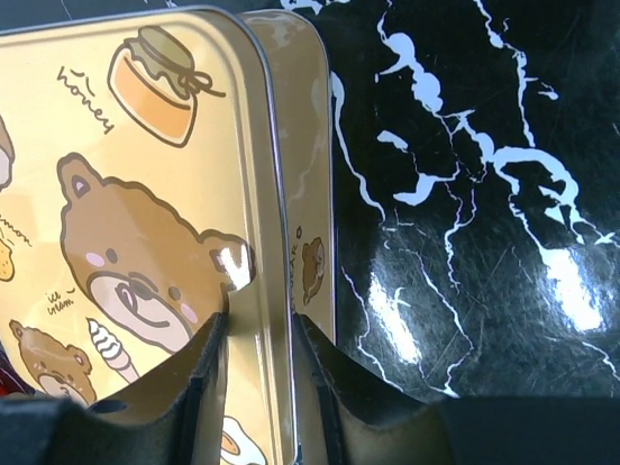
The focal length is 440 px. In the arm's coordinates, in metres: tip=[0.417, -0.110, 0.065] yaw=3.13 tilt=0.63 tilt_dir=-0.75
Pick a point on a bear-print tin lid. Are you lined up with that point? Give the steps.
Bear-print tin lid: at (99, 154)
Going straight down, the gripper lands at: (259, 322)
Gap right in the image ≈ -0.056 m
Gap up in the image ≈ 0.052 m
Image right, in the arm's axes = (cos(yaw), sin(yaw)) = (cos(3.13), sin(3.13)) = (-1.000, 0.012)
Image up, in the arm's axes = (-sin(yaw), cos(yaw)) = (-0.012, -1.000)
Move = gap right × image right + gap up × image up = -0.056 × (-1.000, 0.012) + 0.052 × (-0.012, -1.000) = (0.055, -0.053) m
Target = tip + move = (0.417, -0.110) + (0.055, -0.053) = (0.472, -0.163) m
Length of the move = √(0.055² + (-0.053)²) = 0.076 m
Lined up (within 0.02 m)? 0.076 ≥ 0.02, so no
